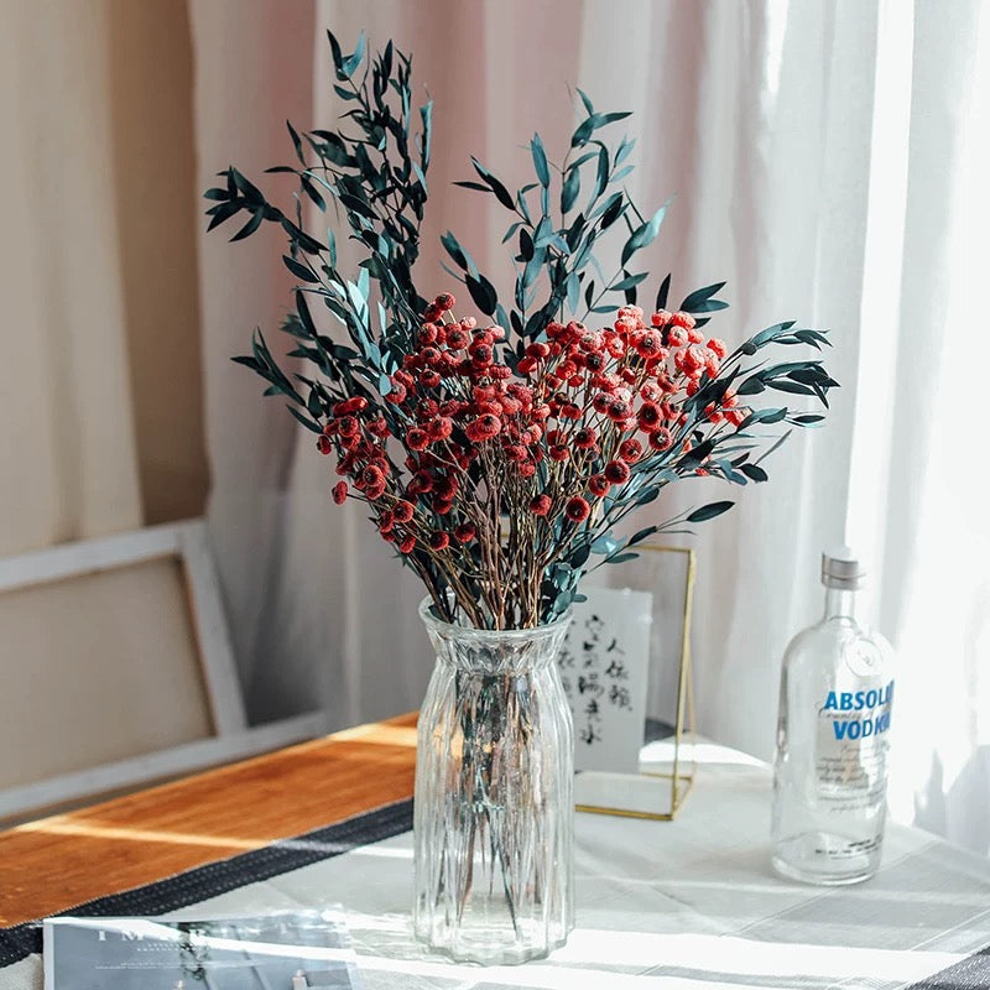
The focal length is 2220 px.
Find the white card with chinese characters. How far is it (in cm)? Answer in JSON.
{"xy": [608, 677], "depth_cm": 174.0}
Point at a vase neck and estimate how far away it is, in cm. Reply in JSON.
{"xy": [498, 649], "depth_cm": 145.0}
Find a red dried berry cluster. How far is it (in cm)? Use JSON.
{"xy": [522, 418], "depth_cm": 138.7}
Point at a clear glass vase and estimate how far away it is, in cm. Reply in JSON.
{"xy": [495, 795], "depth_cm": 147.8}
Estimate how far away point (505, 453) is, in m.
1.402
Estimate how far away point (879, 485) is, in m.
1.760
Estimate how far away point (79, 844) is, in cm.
168.2
